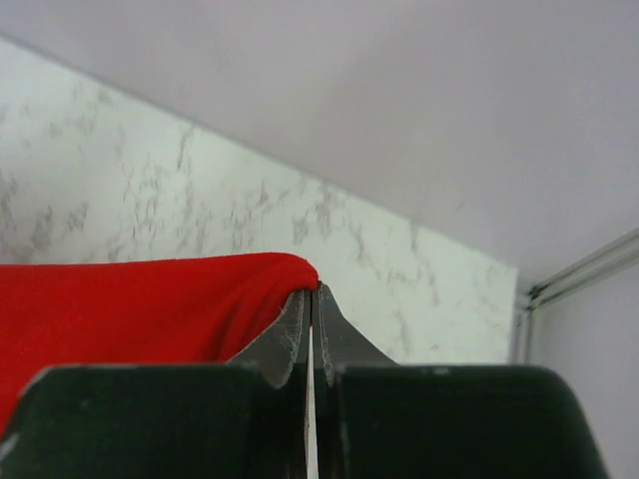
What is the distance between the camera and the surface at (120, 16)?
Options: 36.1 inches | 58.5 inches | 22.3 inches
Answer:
22.3 inches
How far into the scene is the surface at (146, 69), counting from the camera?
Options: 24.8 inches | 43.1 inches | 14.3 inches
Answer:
24.8 inches
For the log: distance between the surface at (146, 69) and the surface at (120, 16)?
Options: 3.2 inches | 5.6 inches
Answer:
3.2 inches
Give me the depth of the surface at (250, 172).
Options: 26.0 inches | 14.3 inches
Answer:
26.0 inches
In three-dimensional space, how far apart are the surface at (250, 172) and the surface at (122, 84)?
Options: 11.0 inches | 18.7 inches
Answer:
11.0 inches
